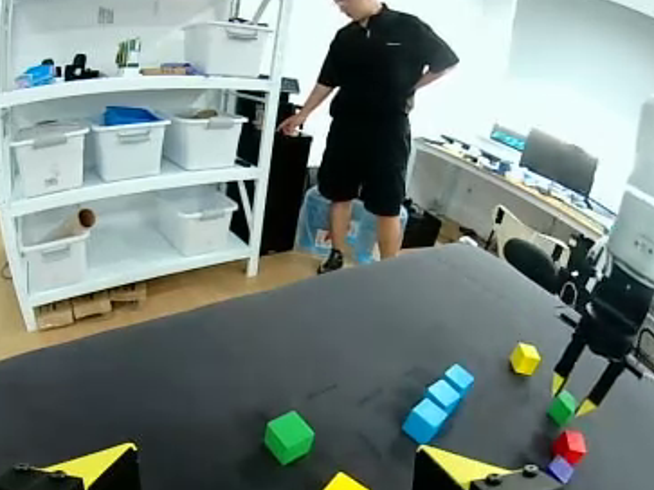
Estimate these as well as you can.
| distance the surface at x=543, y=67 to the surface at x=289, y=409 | 12.3 feet |
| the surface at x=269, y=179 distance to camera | 6.1 feet |
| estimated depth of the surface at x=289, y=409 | 1.1 feet |
